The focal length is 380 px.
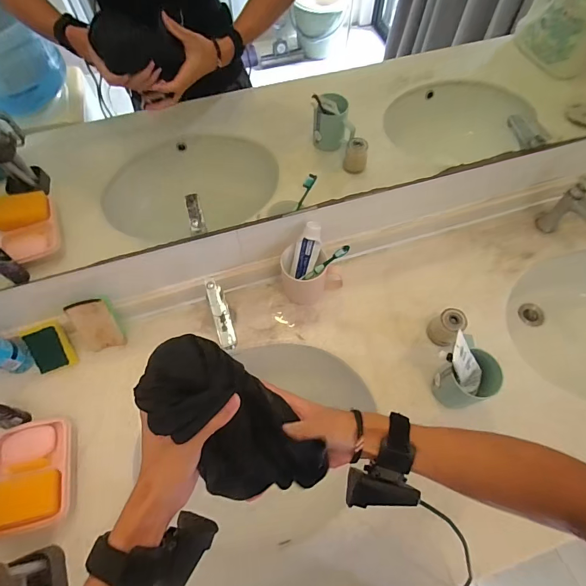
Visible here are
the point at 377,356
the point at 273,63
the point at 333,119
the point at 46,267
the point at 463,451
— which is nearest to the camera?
the point at 463,451

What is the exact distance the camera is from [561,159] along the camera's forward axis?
3.384ft

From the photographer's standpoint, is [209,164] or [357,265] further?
[209,164]

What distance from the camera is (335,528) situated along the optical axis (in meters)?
0.582

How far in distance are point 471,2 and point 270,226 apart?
170.4 cm

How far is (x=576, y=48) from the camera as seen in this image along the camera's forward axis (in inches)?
39.70

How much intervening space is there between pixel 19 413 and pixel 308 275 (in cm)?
53.8

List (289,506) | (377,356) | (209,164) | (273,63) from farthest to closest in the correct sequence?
(273,63) → (209,164) → (377,356) → (289,506)

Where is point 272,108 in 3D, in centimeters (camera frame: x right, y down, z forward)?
(-5.6, -49.3, 100.6)

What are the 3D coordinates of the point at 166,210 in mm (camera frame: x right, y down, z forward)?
(-310, -201, 919)

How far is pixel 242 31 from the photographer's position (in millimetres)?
751

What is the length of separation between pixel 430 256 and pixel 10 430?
2.805 ft

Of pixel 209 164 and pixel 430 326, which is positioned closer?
pixel 430 326

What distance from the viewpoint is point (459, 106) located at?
42.48 inches

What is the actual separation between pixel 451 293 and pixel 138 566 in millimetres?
697

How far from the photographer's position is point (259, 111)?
3.313 ft

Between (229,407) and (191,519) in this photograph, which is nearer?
(229,407)

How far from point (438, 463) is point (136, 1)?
977 mm

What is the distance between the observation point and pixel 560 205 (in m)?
0.778

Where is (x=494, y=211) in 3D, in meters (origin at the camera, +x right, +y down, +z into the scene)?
(0.450, -0.182, 0.840)

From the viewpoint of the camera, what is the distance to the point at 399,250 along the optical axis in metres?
0.831

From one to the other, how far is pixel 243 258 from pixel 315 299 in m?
0.159

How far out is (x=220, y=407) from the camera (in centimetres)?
32.9
